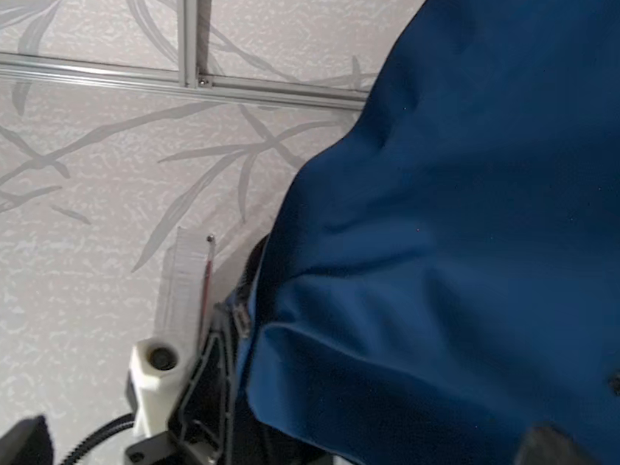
Can you estimate how far the surface at (338, 115) is from the surface at (226, 230)? Report lengths in cm. Answer in JSON.

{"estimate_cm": 31.4}

For the log: distance between the surface at (3, 308) and the surface at (18, 303)? Report lengths in cm. Answer in JSON.

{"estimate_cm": 2.2}

Tell me the distance from the camera to the surface at (18, 303). Report lengths in cm. Answer in JSON.

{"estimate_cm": 75.4}

How far is the surface at (297, 69) located from the surface at (34, 174)? Report lengths in cm. Answer in JSON.

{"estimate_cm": 49.2}

Estimate depth: the surface at (3, 308). Report lengths in cm. Answer in JSON.

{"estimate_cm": 74.8}

